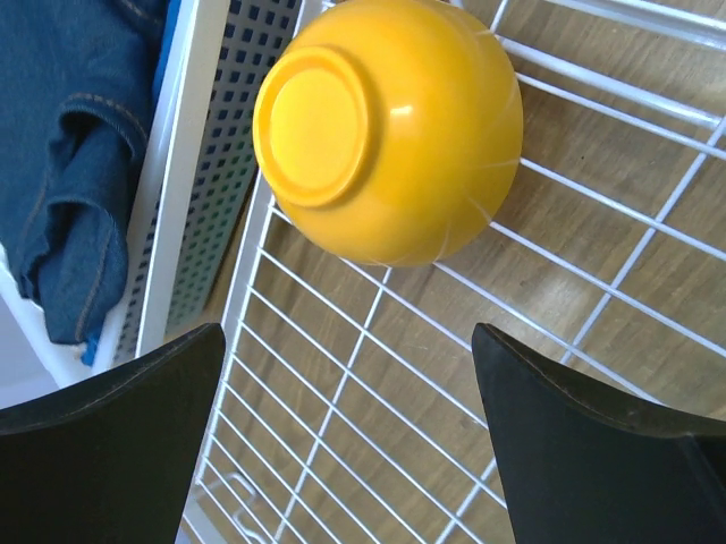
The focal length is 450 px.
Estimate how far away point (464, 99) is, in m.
0.142
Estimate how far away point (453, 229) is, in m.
0.165
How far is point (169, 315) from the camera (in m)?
0.326
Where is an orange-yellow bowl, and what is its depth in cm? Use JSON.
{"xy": [391, 125], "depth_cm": 13.9}
